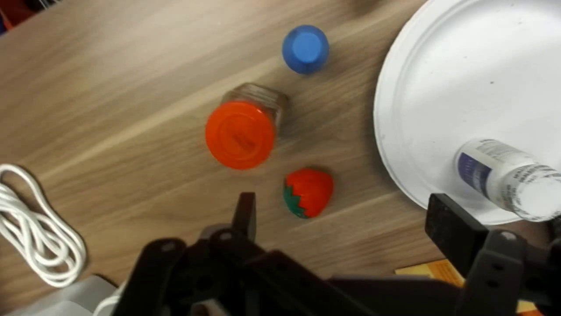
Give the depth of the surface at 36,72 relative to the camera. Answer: 30.5 centimeters
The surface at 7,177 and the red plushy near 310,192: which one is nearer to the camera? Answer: The red plushy near 310,192
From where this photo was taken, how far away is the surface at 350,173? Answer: 31.7 centimeters
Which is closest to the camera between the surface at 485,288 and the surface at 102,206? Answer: The surface at 485,288
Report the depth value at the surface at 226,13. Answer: 27.8 centimeters
